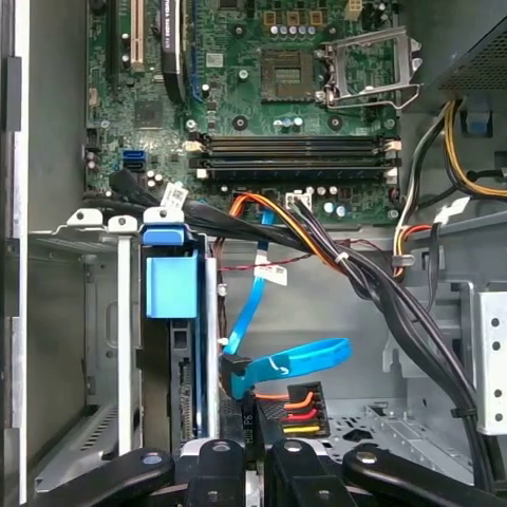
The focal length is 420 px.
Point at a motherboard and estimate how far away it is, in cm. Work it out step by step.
Location: (207, 97)
Edges: (88, 114), (396, 114)
Span in the image = 396 - 88 = 308 px
Real span ≈ 24.2 cm
Depth = focal length × real span / span in the image = 420 × 24.2 / 308 = 33.0 cm
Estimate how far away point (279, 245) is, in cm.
28.3
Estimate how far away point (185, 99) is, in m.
0.323
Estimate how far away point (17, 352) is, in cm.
16.8
